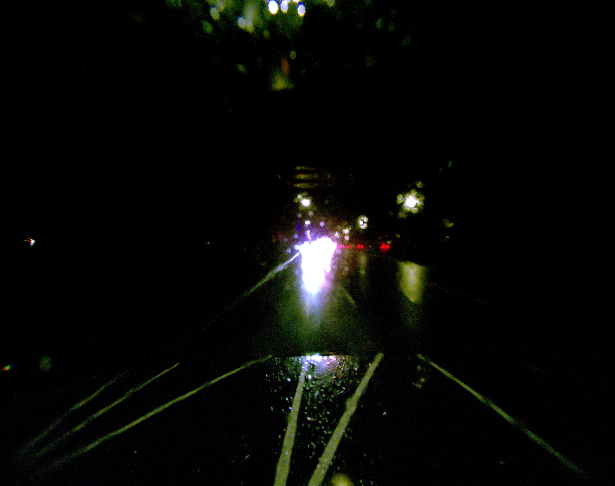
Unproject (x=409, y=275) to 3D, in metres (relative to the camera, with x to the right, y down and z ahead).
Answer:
(4.83, 1.43, 10.33)

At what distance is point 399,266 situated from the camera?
559 inches

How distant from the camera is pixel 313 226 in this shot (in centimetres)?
5765

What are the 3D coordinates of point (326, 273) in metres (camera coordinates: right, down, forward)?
(0.99, 1.56, 12.04)

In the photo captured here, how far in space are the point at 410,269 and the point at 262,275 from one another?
26.8 ft

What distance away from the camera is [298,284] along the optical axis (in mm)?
8752

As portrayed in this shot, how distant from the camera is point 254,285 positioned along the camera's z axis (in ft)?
26.0

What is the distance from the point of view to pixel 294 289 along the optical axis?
779 cm

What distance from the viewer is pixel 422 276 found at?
9897mm

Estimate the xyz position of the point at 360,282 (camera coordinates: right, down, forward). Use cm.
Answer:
(219, 155, 909)

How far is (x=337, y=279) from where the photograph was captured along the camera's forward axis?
973cm

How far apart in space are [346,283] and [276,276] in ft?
13.2

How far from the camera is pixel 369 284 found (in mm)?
8503

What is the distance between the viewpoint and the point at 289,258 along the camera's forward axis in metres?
21.7

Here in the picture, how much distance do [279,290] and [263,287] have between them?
3.28ft

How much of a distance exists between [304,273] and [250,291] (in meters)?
5.31
